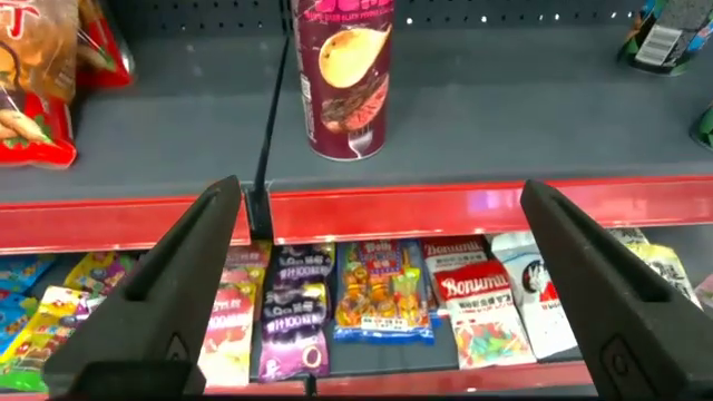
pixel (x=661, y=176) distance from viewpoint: 27 centimeters
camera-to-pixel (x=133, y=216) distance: 27 centimeters
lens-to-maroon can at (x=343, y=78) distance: 24 centimeters
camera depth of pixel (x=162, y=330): 7 centimeters
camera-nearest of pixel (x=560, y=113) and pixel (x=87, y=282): Pixel (x=560, y=113)
